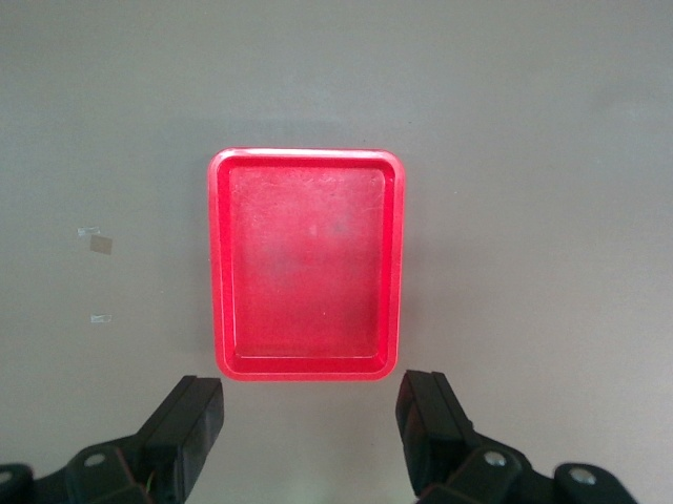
Is the red tray's width under 200 mm? True or false?
false
please estimate depth for the red tray
Reply in plain English.
583 mm or so.
